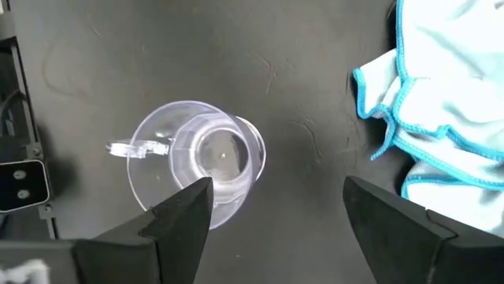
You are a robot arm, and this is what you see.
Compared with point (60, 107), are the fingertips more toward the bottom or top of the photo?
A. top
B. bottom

B.

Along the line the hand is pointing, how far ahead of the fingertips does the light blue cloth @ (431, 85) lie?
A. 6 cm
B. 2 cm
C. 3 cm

A.

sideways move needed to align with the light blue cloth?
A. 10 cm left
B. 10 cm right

B.

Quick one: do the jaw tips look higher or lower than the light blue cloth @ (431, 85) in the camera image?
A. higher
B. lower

B.

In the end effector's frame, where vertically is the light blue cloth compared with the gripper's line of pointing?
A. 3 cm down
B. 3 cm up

B.

